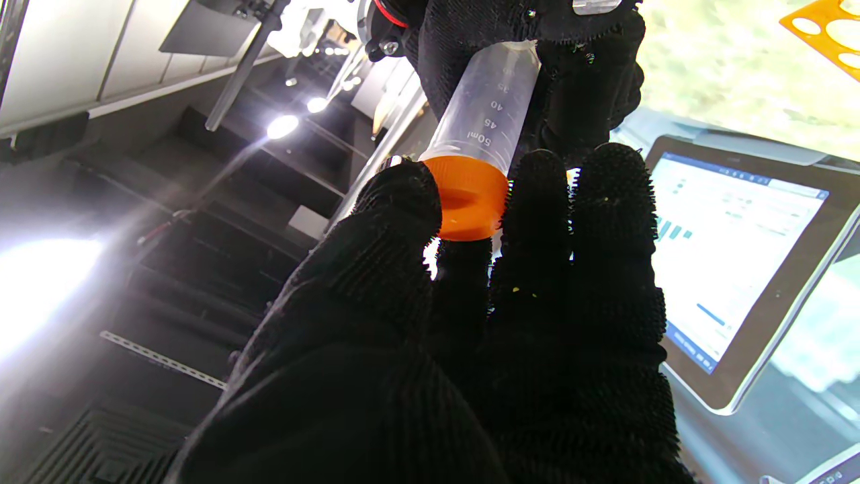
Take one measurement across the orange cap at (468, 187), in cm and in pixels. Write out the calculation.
True size ≈ 3.0 cm
Endpoints: (462, 157), (480, 239)
Size in the image = sqrt((480 - 462)^2 + (239 - 157)^2) = 84 px
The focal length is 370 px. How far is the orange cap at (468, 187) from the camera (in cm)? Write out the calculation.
Distance = focal length * true size / size in the image = 370 * 3.0 / 84 = 13.2 cm
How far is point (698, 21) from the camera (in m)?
0.404
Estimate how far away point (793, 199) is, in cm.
53.5
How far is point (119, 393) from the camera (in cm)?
211.1
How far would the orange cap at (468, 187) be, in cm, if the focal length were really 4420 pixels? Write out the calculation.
Distance = focal length * true size / size in the image = 4420 * 3.0 / 84 = 157.9 cm
